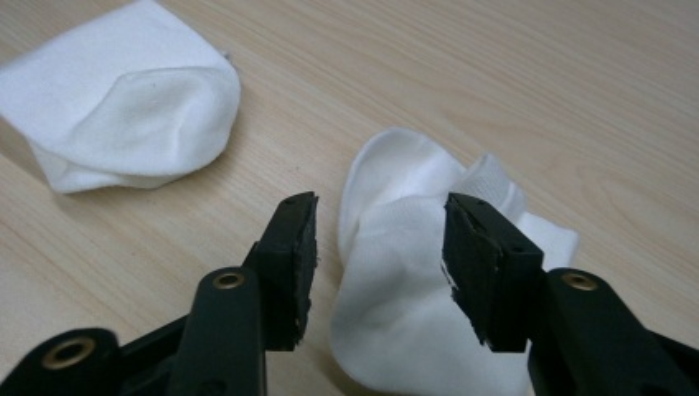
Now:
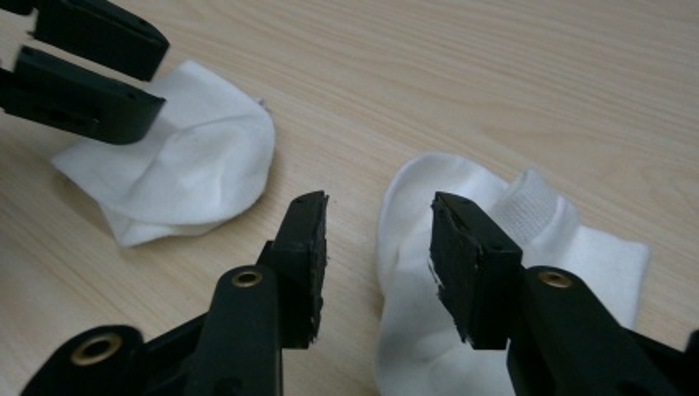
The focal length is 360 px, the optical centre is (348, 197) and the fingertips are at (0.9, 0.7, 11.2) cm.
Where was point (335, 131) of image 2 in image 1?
[302, 98]
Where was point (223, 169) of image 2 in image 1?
[182, 121]
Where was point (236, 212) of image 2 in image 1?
[194, 168]
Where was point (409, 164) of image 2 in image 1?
[376, 138]
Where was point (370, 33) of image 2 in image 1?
[344, 4]
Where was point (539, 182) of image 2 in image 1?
[496, 167]
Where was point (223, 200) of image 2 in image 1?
[180, 154]
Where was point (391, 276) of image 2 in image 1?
[351, 245]
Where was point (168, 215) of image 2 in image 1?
[117, 163]
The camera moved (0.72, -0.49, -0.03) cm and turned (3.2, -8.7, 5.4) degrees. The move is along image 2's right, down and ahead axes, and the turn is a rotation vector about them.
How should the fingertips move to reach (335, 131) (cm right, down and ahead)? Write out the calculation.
In image 1: (302, 98)
Lens distortion: small
Corrected for the turn = (302, 98) rotated by (-3.2, 8.7, -5.4) degrees = (349, 122)
Shift in x = 349 - 335 = 14 px
Pixels from centre = 349 - 348 = 1 px
Depth = (focal length * move right - pixels from centre * move ahead) / shift = (360 * 0.72 - 1 * (-0.03)) / 14 = (259.2 - (-0.03)) / 14 = 259.23 / 14 = 18.5 cm
Right of the camera = (x - centre x) * depth / focal length = (335 - 348) * 18.5 / 360 = -0.7 cm
Down from the camera = (y - centre y) * depth / focal length = (131 - 197) * 18.5 / 360 = -3.4 cm
Offset = (right, down, depth) - fingertips = (-0.7, -3.4, 18.5) - (0.9, 0.7, 11.2) = (-1.6, -4.1, 7.3) cm
Would the fingertips close on that exact spot? no
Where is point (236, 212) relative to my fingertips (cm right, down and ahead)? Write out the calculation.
In image 1: (194, 168)
Lens distortion: small
Corrected for the turn = (194, 168) rotated by (-3.2, 8.7, -5.4) degrees = (254, 200)
Shift in x = 254 - 236 = 18 px
Pixels from centre = 254 - 348 = -94 px
Depth = (focal length * move right - pixels from centre * move ahead) / shift = (360 * 0.72 - (-94) * (-0.03)) / 18 = (259.2 - 2.82) / 18 = 256.38 / 18 = 14.2 cm
Right of the camera = (x - centre x) * depth / focal length = (236 - 348) * 14.2 / 360 = -4.4 cm
Down from the camera = (y - centre y) * depth / focal length = (212 - 197) * 14.2 / 360 = 0.6 cm
Offset = (right, down, depth) - fingertips = (-4.4, 0.6, 14.2) - (0.9, 0.7, 11.2) = (-5.3, -0.1, 3.0) cm
Would the fingertips close on that exact spot? no
